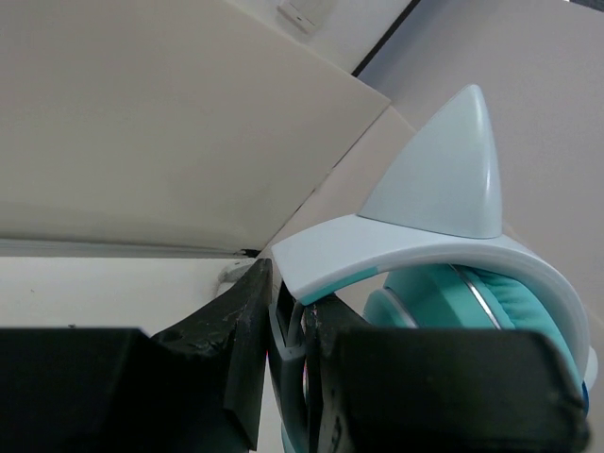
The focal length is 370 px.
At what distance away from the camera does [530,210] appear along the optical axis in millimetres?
660

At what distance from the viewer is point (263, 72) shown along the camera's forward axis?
631 mm

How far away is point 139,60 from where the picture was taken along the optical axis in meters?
0.52

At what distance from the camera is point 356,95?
0.79 metres

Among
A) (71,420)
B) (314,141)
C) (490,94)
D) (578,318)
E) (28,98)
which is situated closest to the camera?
(71,420)

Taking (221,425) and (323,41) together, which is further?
(323,41)

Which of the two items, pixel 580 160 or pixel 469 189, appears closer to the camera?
pixel 469 189

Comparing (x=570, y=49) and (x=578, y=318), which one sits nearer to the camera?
(x=578, y=318)

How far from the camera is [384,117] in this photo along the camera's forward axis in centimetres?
87.4

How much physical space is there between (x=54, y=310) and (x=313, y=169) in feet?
2.01

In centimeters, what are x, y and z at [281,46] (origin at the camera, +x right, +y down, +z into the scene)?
(-3.4, -30.2, 60.8)

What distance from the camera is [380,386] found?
1.35 inches

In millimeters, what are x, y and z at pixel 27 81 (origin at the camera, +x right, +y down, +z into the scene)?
(-351, -190, 470)

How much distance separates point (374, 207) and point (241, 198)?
30.98 inches

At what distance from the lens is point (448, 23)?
0.77 m

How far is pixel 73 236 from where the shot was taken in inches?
28.26

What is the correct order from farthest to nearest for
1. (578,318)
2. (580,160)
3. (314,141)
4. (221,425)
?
1. (314,141)
2. (580,160)
3. (578,318)
4. (221,425)

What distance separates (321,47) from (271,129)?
0.18 metres

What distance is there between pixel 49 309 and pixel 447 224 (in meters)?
0.68

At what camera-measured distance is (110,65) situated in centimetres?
50.2

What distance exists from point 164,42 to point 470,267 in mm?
540

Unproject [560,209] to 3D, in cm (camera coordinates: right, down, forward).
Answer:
(44.5, -3.6, 63.2)

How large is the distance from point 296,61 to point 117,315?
554 mm
